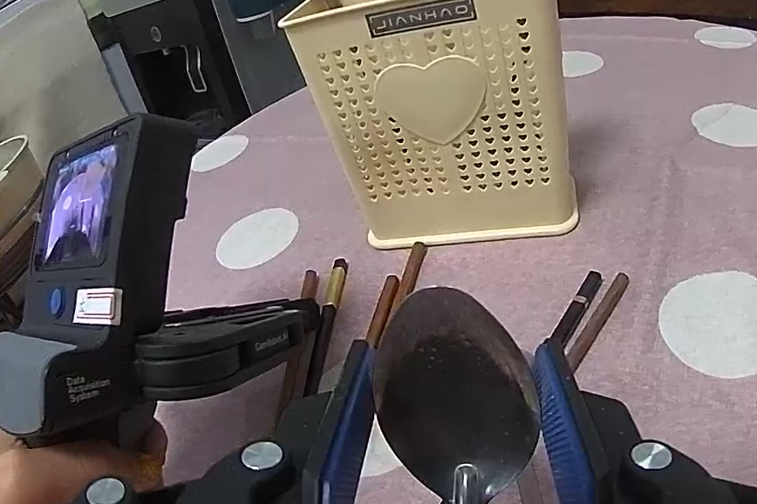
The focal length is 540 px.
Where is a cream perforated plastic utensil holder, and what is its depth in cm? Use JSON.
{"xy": [437, 86], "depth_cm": 26.3}
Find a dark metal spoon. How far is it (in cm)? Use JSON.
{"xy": [456, 393], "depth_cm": 10.5}
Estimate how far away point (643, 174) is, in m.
0.344
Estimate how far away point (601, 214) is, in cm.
32.1
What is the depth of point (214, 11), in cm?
82.9
